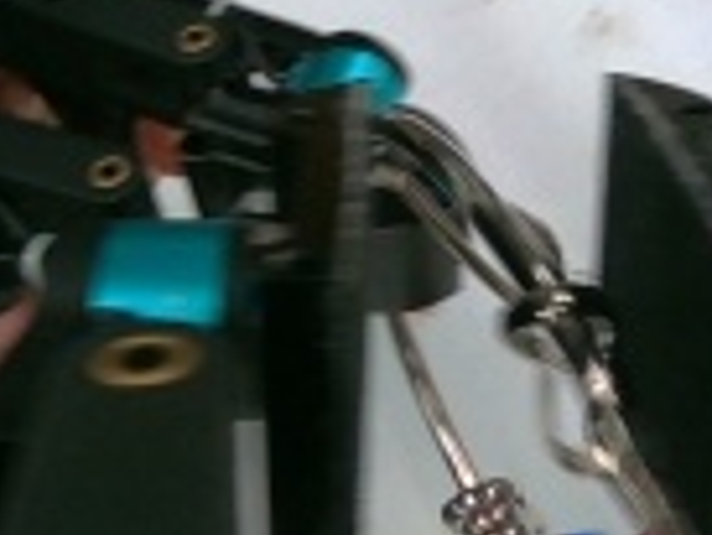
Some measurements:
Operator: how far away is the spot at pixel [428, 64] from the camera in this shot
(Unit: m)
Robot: Approximately 0.372 m.
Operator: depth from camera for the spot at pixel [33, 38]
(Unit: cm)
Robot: 18.4 cm or so.
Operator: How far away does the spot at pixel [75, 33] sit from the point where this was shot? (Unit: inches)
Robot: I'd estimate 7.1 in.
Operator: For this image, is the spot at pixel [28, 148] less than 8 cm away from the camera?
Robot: no
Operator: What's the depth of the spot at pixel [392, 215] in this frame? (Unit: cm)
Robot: 14.6 cm, roughly.
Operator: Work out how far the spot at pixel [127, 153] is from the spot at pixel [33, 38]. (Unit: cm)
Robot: Best guess: 3.3 cm.
